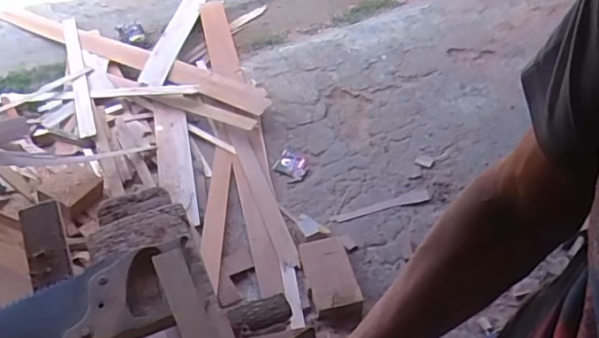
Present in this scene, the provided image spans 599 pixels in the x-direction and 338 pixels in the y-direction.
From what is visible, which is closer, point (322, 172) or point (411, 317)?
point (411, 317)

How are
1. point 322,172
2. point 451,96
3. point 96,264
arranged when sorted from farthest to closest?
1. point 451,96
2. point 322,172
3. point 96,264

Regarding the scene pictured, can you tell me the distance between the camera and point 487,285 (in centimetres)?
48.2

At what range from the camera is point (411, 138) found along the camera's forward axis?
1864 mm

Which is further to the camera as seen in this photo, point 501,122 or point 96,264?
point 501,122

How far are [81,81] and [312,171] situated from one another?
3.007ft

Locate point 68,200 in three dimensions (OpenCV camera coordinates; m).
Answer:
(-0.662, 0.090, 1.588)

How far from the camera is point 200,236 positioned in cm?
156.0

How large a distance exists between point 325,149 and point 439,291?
4.488 feet

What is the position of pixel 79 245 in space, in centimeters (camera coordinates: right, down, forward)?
(-56.5, 19.6, 142.0)

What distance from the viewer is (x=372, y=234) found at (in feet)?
5.254

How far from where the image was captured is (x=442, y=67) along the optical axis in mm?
2092

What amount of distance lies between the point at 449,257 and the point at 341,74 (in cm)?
167.8

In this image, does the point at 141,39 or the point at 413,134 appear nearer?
the point at 413,134

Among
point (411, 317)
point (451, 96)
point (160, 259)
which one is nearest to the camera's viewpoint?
point (411, 317)

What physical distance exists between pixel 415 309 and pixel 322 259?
1.002m

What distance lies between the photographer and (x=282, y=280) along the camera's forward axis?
4.932 feet

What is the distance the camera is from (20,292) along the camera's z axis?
111.0 centimetres

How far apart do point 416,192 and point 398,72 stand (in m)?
0.573

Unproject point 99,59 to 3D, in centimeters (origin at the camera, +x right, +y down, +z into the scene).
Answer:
(-77.4, -42.2, 214.4)

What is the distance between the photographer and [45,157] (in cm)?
149.5

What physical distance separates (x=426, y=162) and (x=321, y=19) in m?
1.015

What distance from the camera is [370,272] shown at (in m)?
1.525
